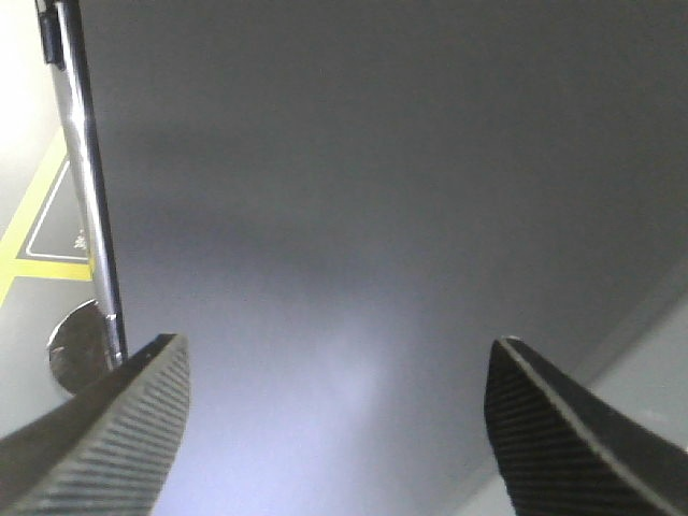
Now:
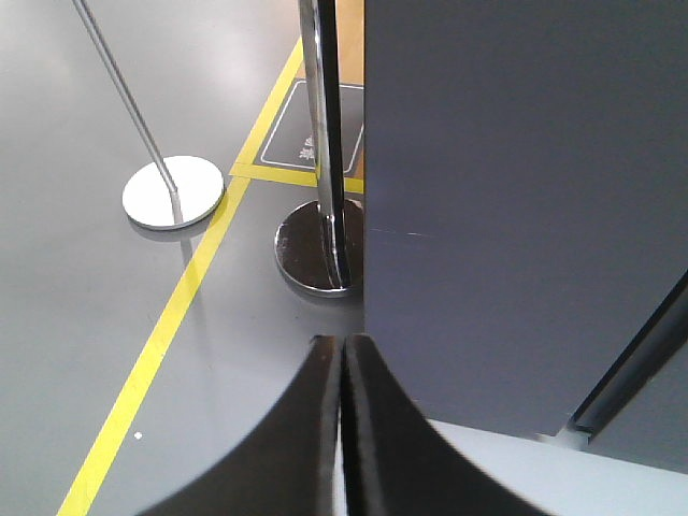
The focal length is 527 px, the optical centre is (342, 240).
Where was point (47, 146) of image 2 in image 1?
out of view
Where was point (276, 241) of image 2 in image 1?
[50, 351]
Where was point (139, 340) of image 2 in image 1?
out of view
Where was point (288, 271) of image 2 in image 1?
[66, 387]
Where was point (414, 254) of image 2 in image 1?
hidden
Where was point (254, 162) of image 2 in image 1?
[18, 256]
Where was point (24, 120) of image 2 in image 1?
out of view
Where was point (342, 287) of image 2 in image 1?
hidden
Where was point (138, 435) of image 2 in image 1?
out of view
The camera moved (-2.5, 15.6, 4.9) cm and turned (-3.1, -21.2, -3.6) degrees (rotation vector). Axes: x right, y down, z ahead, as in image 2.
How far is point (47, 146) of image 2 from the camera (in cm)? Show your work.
Same point in image 1: out of view, so can't triangulate
Estimated depth ~ 168.0 cm
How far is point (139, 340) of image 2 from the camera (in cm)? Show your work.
Same point in image 1: out of view, so can't triangulate
Estimated depth ~ 121.8 cm
